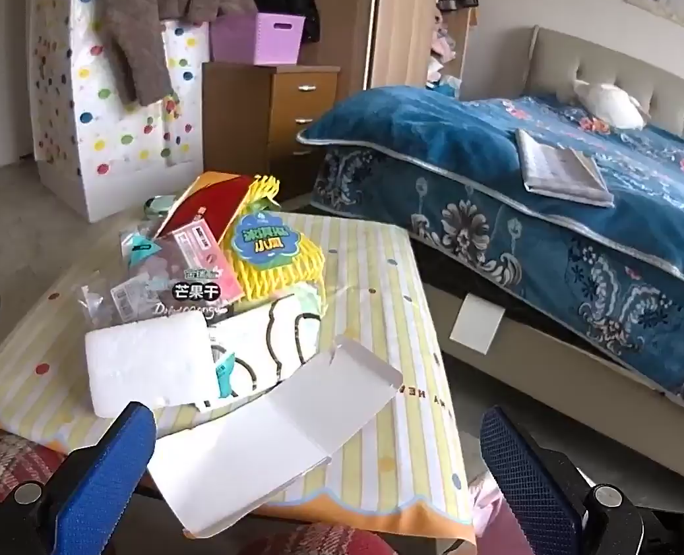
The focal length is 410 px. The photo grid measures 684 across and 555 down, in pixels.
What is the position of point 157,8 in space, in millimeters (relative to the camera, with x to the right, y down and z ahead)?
(-651, -997, 1139)

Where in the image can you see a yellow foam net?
(271, 262)

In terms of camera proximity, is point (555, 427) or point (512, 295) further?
point (555, 427)

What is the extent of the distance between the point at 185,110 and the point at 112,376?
1.648 metres

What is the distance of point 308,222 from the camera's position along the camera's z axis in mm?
625

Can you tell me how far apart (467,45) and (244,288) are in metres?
2.659

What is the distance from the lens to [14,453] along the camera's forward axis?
22.4 cm

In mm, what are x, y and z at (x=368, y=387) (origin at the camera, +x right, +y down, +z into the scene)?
(23, 91, 331)

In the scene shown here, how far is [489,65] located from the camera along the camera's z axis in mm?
2290

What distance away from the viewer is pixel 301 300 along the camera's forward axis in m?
0.402

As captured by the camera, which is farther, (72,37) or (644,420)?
(72,37)

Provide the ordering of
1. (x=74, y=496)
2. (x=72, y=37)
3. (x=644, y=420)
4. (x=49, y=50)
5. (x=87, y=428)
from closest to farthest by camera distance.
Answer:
(x=74, y=496)
(x=87, y=428)
(x=644, y=420)
(x=72, y=37)
(x=49, y=50)

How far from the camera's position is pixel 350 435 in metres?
0.302

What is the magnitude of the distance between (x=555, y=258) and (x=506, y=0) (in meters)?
2.377

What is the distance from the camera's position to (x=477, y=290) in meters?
0.726

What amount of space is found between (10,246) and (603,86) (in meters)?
2.847

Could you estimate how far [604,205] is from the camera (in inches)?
20.37

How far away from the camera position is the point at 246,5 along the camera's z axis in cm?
144.1
